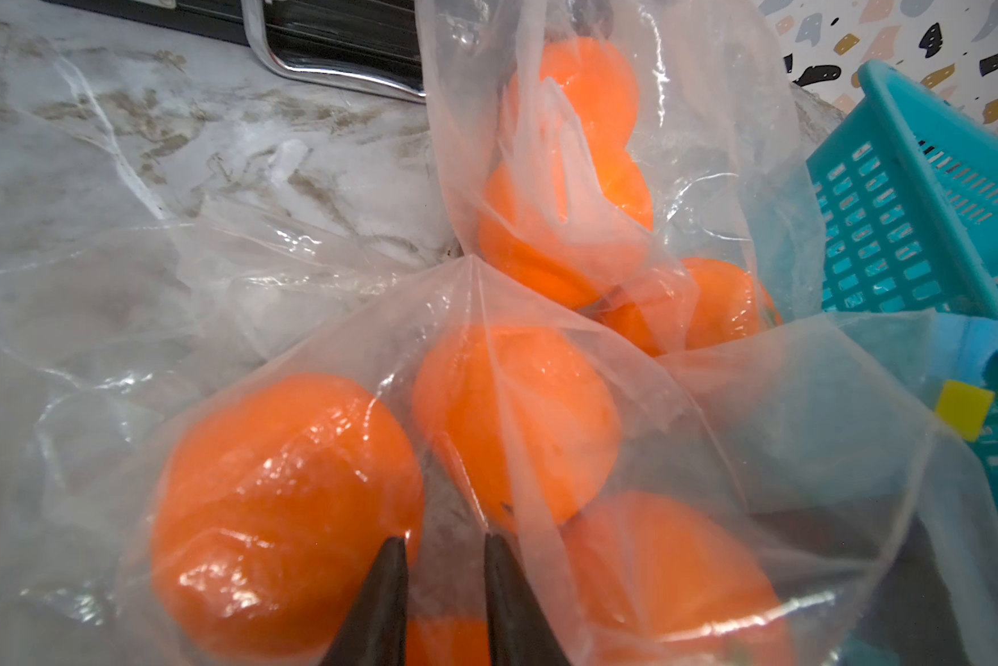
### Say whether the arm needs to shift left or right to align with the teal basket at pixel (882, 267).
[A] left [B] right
B

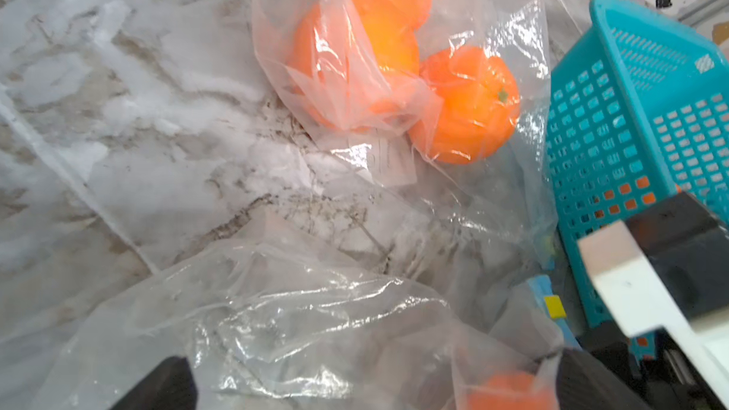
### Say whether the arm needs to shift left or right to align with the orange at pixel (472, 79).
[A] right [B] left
A

